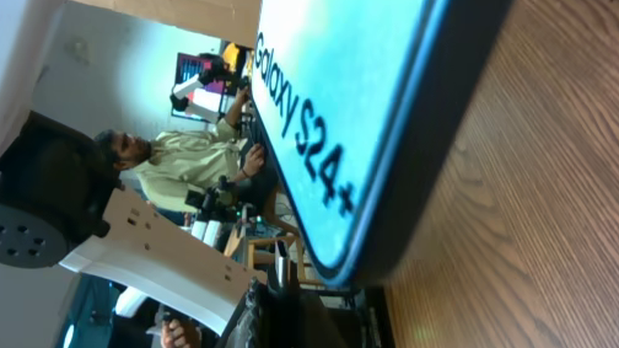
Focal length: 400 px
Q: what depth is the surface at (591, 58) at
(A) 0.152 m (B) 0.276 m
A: (B) 0.276 m
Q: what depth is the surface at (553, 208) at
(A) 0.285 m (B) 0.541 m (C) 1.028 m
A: (A) 0.285 m
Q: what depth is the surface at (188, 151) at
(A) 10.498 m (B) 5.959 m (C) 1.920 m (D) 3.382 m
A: (C) 1.920 m
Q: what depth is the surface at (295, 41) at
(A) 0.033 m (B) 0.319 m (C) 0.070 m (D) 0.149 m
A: (C) 0.070 m
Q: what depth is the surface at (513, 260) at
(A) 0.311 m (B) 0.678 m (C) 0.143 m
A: (A) 0.311 m
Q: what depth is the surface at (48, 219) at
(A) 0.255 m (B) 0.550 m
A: (A) 0.255 m
